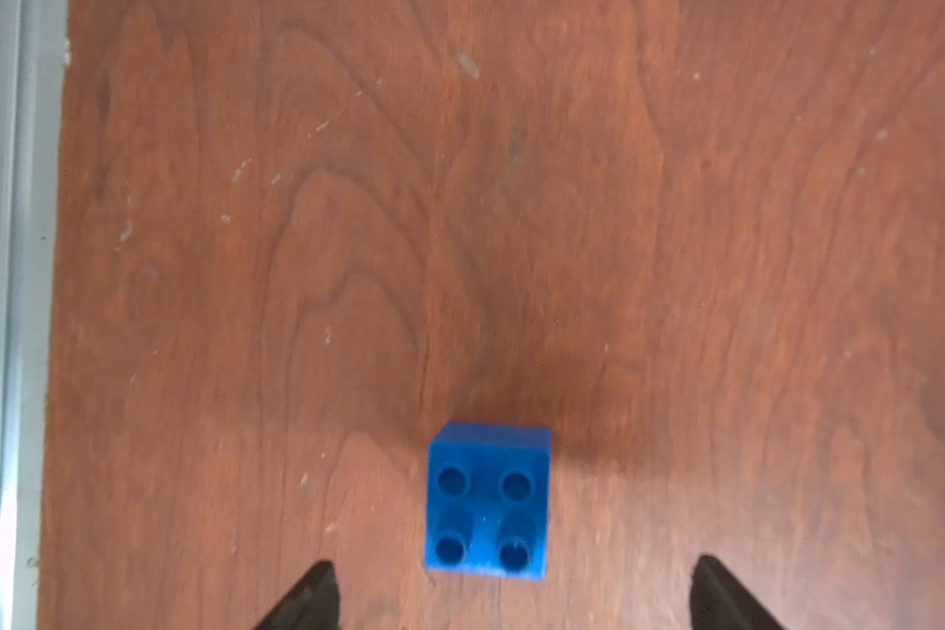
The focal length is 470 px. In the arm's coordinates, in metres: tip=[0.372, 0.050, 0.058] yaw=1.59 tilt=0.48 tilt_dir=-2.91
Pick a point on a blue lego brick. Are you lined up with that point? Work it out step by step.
Blue lego brick: pixel (487, 500)
Spot straight below the gripper: (529, 523)
Gap right in the picture ≈ -0.010 m
Gap up in the picture ≈ 0.004 m
Picture right, in the arm's axes = (cos(yaw), sin(yaw)) = (cos(1.59), sin(1.59)) = (-0.019, 1.000)
Picture up, in the arm's axes = (-sin(yaw), cos(yaw)) = (-1.000, -0.019)
Move = gap right · picture right + gap up · picture up = -0.010 · (-0.019, 1.000) + 0.004 · (-1.000, -0.019) = (-0.004, -0.010) m
Target = tip + move = (0.372, 0.050) + (-0.004, -0.010) = (0.368, 0.040) m
Length of the move = √((-0.004)² + (-0.010)²) = 0.011 m
Lined up (within 0.02 m)? 0.011 < 0.02, so yes
